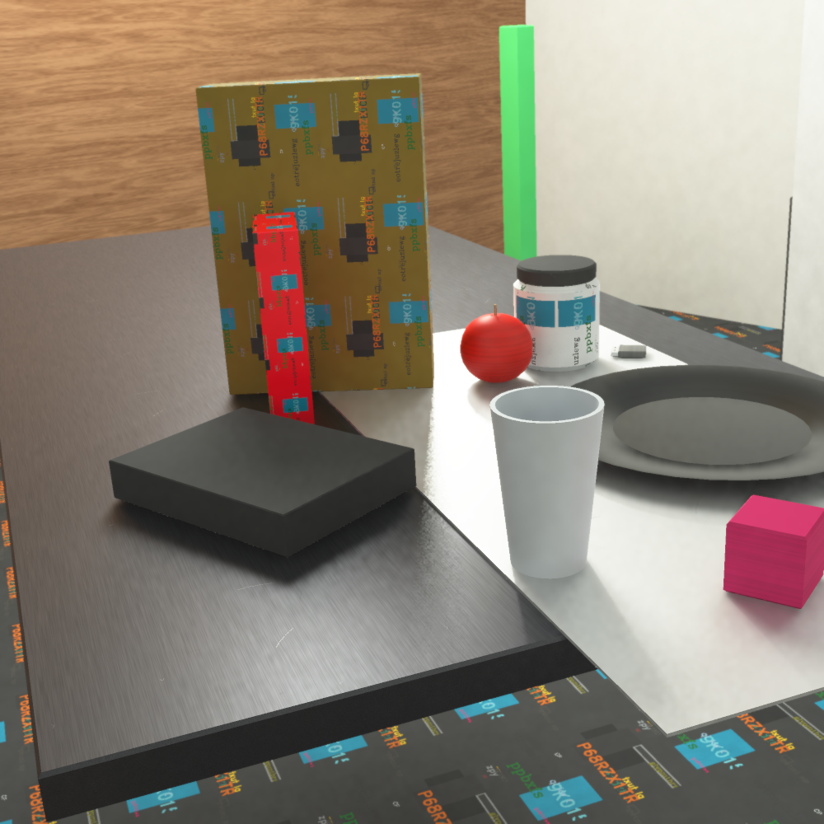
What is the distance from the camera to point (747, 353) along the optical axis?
1072 mm

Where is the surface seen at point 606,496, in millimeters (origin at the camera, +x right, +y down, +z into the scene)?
(135, 59, 771)

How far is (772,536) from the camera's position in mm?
611

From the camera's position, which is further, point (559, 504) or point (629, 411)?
point (629, 411)

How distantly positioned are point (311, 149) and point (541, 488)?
44.0cm

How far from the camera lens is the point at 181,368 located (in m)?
1.121

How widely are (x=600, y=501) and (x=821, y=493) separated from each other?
0.151m

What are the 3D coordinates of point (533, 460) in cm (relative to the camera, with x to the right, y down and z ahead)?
(6.9, 2.7, 63.2)

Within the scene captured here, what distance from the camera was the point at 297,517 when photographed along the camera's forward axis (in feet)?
2.319

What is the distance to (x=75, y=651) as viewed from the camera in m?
0.617

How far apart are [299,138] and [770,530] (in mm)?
534

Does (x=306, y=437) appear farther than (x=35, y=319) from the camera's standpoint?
No

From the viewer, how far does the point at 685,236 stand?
4.348 m

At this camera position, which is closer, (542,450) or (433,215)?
(542,450)

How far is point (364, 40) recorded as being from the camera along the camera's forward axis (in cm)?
406.1

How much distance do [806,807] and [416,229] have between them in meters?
1.217

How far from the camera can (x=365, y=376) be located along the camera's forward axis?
3.328 feet
